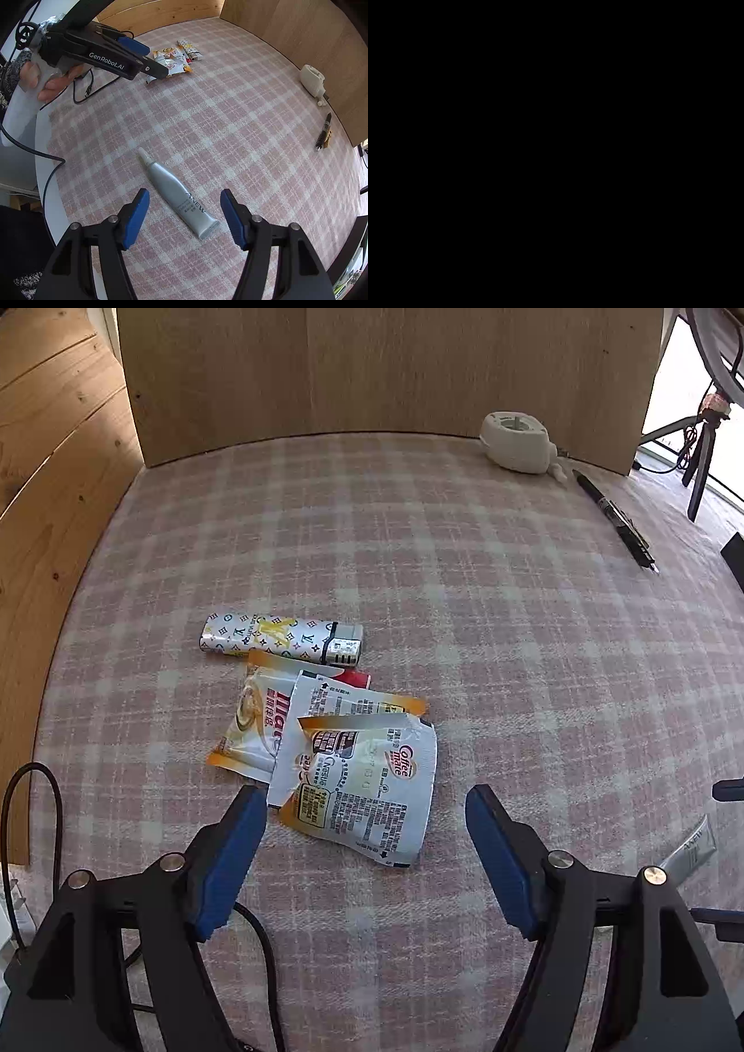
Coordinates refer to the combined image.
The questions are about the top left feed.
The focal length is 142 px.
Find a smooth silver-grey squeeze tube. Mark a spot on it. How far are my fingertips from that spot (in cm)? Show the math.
Where the fingertips would meet: pixel (185, 193), depth ≈ 12.9 cm
Smooth silver-grey squeeze tube: pixel (177, 194), depth ≈ 14.2 cm
Ahead = object depth - fingertip depth = 14.2 - 12.9 = 1.3 cm
Right of the fingertips ≈ -0.8 cm
Down from the fingertips ≈ 0.5 cm
Total distance = √(ahead² + right² + down²) = √(1.3² + (-0.8)² + 0.5²) = 1.6 cm
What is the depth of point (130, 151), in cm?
16.7
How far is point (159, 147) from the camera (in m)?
0.17
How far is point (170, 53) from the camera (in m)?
0.21
